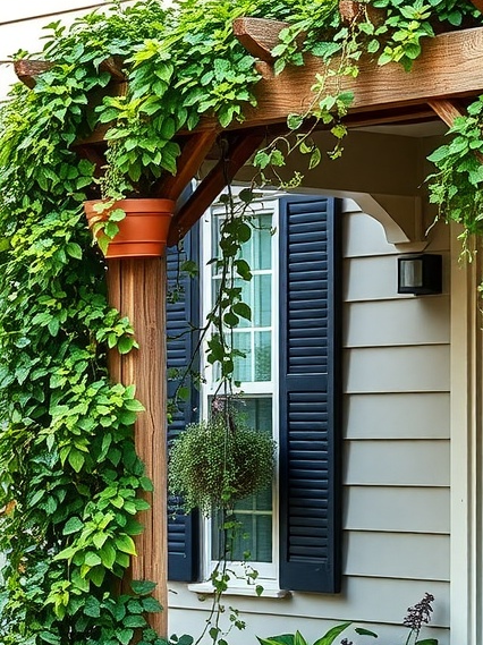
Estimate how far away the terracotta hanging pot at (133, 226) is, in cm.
491.8
